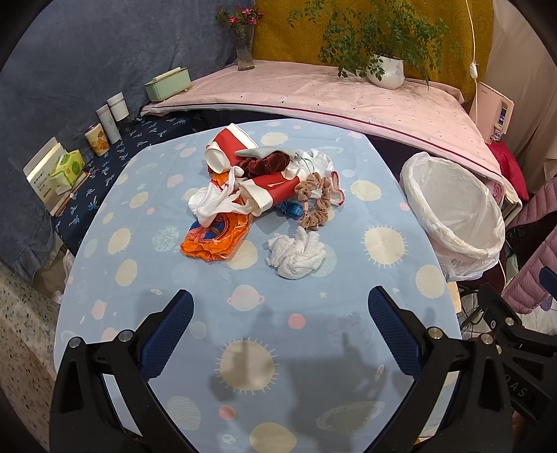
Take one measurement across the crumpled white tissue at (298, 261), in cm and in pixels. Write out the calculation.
Physical size ≈ 5.3 cm
Edge pixels: (289, 236), (304, 276)
Apparent size = sqrt((304 - 289)^2 + (276 - 236)^2) = 43 px
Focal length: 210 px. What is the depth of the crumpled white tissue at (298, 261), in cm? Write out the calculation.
Distance from the camera = focal length * physical size / apparent size = 210 * 5.3 / 43 = 25.9 cm
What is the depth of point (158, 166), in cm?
46.0
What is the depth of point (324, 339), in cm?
20.6
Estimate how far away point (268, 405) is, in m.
0.164
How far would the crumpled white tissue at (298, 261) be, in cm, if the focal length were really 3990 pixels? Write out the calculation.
Distance from the camera = focal length * physical size / apparent size = 3990 * 5.3 / 43 = 491.8 cm
